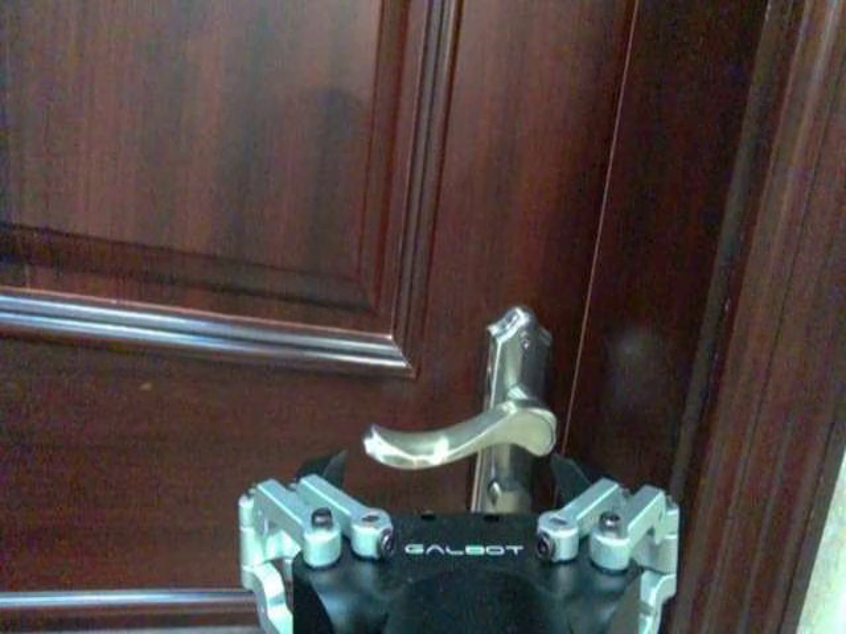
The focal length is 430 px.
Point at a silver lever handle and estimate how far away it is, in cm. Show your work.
Location: (524, 423)
Edge pixels: (364, 445), (555, 424)
Size in pixels = √((555 − 364)² + (445 − 424)²) = 192 px
Actual size ≈ 11.3 cm
Depth = focal length × actual size ÷ size in pixels = 430 × 11.3 ÷ 192 = 25.3 cm
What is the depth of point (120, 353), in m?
0.245
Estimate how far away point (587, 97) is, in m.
0.273
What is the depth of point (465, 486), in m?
0.299
